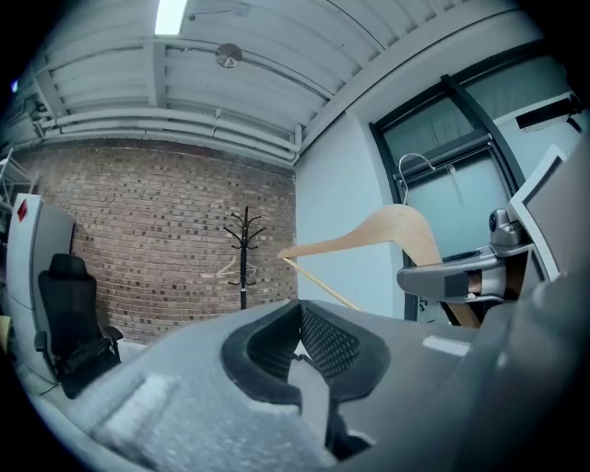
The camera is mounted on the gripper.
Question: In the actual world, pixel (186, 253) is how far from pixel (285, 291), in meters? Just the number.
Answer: 1.093

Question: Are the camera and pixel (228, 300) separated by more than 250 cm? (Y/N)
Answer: N

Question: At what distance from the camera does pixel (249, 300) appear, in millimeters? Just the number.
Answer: 1299

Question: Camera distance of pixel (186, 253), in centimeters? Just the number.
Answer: 108.2

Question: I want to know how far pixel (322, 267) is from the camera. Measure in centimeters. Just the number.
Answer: 128.4

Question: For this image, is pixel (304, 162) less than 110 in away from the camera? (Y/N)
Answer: Y

